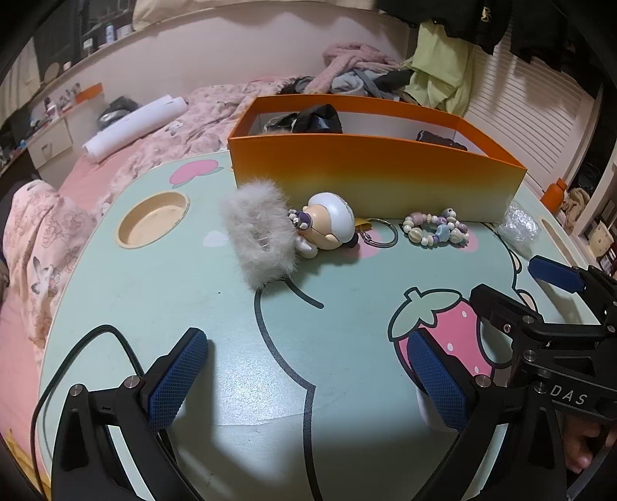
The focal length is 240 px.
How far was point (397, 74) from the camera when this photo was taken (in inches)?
27.52

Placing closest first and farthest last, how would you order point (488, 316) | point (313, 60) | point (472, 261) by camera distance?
point (488, 316)
point (472, 261)
point (313, 60)

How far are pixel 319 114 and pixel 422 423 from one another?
0.209 m

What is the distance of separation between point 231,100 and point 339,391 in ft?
3.254

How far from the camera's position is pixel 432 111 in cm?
20.8

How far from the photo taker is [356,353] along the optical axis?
4.18 inches

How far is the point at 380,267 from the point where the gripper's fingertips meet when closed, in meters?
0.055

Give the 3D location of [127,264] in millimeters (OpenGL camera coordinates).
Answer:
(-137, -4, -143)

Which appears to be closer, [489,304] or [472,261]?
[489,304]

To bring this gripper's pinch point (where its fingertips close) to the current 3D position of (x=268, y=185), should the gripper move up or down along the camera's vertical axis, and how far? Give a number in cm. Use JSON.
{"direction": "up", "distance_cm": 7.6}

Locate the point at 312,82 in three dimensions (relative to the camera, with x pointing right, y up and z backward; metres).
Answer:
(0.019, 0.724, -0.768)

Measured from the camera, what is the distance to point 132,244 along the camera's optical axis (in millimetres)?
167

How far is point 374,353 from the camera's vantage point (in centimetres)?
10.6

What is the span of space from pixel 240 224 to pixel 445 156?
13.4 cm

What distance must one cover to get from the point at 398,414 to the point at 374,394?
16mm

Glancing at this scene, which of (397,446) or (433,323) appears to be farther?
(433,323)

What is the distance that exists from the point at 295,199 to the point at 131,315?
132 millimetres

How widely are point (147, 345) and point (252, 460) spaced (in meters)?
0.083

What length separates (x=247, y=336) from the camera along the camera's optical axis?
11.2cm

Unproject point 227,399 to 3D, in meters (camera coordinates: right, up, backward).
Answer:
(-0.037, -0.064, -0.091)

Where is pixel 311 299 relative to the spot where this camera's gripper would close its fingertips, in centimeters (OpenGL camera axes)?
(0.3, 1.4, 0.4)

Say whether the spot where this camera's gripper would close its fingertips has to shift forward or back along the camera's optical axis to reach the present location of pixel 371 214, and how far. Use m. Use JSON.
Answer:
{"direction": "forward", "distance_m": 0.038}

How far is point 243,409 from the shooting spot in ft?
0.290

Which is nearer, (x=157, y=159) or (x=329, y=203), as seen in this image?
(x=329, y=203)

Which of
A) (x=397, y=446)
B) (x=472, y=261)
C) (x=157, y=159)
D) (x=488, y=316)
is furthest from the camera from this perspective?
(x=157, y=159)

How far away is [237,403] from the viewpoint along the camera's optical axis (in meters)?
0.090

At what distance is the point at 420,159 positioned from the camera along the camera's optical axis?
0.130m
